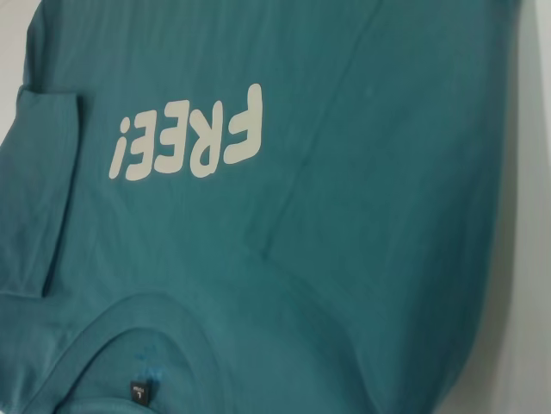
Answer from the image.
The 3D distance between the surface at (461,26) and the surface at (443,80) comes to 2.4 cm.
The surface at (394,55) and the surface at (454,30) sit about 3.1 cm from each other.
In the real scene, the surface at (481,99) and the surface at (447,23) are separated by 4.0 cm, point to point.
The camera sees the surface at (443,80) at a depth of 23.4 cm.
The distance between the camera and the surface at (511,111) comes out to 21.8 cm.
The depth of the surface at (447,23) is 23.7 cm.
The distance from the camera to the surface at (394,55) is 25.5 cm.
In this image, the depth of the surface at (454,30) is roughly 23.4 cm.
